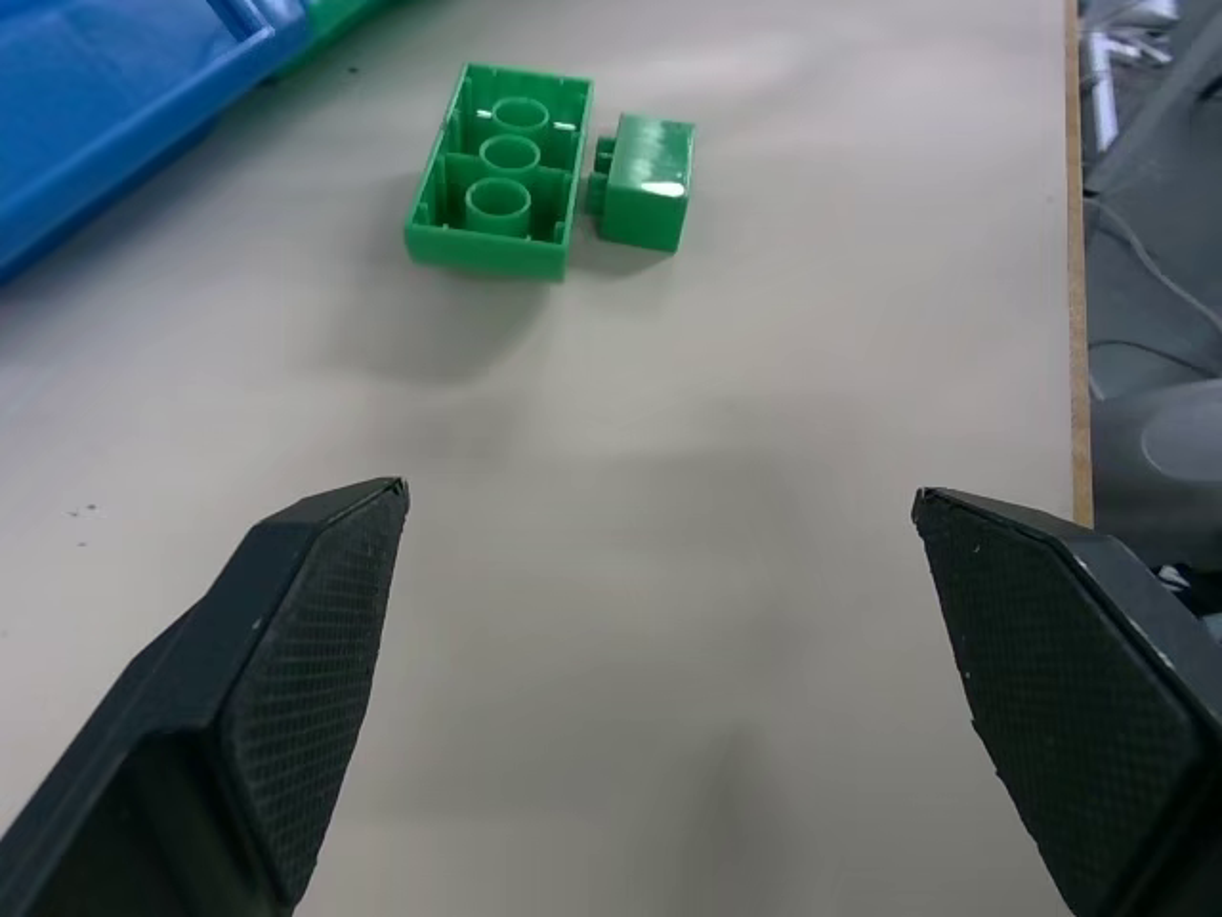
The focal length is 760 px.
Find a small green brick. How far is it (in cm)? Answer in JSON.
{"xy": [638, 190], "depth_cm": 16.9}
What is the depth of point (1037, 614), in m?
0.074
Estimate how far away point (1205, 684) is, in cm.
5.8
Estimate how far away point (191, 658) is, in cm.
6.0
